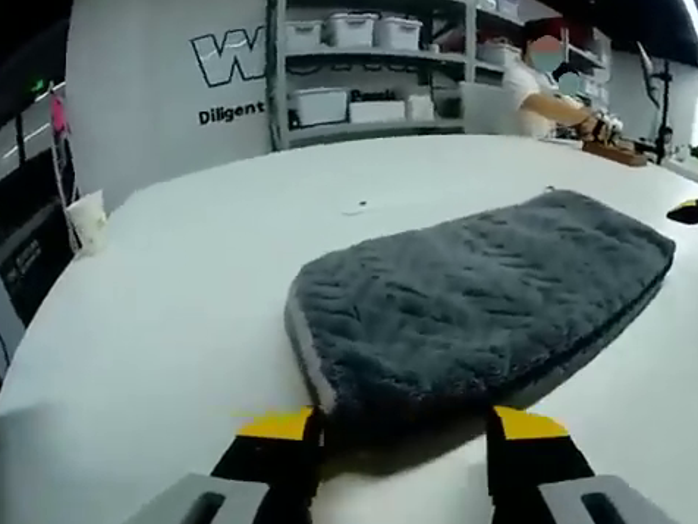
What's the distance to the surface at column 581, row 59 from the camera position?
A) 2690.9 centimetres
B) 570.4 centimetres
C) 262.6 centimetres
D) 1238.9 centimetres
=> C
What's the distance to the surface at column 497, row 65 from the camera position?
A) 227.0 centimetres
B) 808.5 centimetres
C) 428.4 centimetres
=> A
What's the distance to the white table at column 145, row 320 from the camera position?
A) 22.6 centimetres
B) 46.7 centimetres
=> A
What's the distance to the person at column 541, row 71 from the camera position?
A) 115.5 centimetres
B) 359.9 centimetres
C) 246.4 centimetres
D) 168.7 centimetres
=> A
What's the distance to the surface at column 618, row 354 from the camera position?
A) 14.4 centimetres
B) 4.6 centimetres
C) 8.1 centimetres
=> A
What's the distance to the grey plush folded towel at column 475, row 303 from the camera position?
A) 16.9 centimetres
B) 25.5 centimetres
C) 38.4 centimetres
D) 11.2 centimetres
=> A
